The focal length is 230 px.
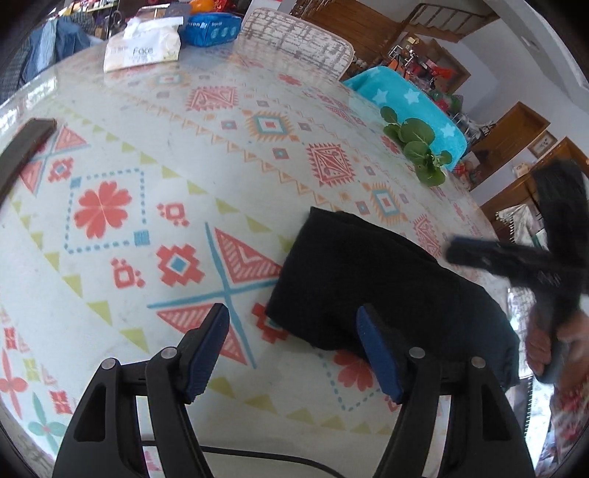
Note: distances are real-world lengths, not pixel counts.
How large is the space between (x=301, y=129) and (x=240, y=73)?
0.182 m

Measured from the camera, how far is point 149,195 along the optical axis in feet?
0.502

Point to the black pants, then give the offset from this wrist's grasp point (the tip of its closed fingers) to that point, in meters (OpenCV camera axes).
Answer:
(383, 290), offset (0.081, 0.004, 0.060)

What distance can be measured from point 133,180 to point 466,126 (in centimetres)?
427.0

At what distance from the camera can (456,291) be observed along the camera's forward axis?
220 millimetres

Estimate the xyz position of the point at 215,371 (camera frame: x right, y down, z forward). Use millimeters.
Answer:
(-49, 80, 123)

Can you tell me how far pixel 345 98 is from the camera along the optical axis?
439 millimetres

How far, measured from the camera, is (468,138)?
2.615 meters

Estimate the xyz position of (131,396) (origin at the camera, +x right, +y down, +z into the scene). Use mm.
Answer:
(-63, 58, 56)

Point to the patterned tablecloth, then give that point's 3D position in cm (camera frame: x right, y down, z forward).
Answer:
(154, 205), at (-10.9, -3.3, 15.2)

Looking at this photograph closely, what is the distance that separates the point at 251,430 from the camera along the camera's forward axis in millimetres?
111

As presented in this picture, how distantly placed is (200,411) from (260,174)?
0.677 feet

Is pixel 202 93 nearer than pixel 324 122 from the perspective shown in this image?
Yes

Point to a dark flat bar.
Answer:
[22, 146]

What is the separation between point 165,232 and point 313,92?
1.311 feet

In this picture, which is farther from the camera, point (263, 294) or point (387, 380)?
point (263, 294)

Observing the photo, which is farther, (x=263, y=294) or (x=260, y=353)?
(x=263, y=294)

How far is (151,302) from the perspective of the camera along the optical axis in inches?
4.86

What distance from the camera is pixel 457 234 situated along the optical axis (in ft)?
1.237

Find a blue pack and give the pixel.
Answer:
(209,26)

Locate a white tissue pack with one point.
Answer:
[141,51]

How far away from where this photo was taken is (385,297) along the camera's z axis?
7.43 inches
